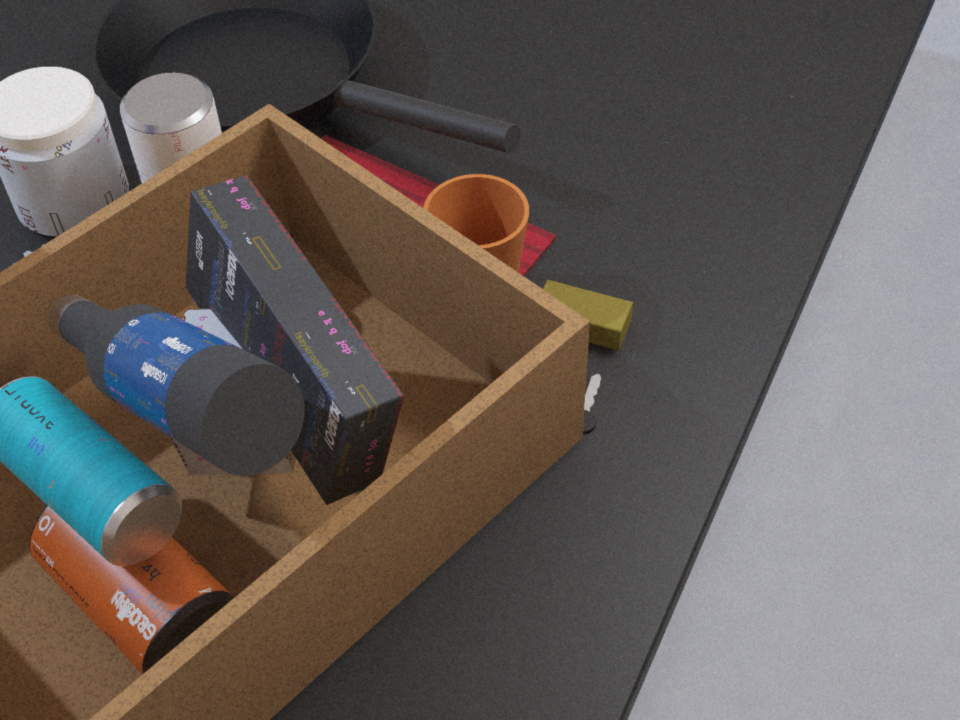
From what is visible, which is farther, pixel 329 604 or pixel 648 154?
pixel 648 154

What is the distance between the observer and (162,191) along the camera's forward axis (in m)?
0.87

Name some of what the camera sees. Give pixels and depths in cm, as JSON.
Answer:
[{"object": "bottle", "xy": [186, 382], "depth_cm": 66.2}, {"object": "jar", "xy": [56, 149], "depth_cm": 94.5}]

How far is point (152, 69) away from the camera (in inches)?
44.62

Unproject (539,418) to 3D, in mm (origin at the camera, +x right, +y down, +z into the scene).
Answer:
(37, 36, 803)

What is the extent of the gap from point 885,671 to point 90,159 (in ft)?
3.29

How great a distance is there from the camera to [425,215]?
0.84 m

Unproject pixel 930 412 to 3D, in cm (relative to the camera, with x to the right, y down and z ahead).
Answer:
(57.5, 6.7, 165.0)

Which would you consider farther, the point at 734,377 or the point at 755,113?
the point at 755,113

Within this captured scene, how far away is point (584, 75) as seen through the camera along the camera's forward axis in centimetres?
112.0

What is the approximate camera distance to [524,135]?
107.2cm

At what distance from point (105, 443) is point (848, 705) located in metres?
0.97

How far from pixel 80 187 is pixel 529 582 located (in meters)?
0.46

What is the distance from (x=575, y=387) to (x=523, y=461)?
57 mm

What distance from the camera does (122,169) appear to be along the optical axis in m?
1.02

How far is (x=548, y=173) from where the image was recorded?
3.420 ft

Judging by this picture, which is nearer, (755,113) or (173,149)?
(173,149)

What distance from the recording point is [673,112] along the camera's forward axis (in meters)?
1.09
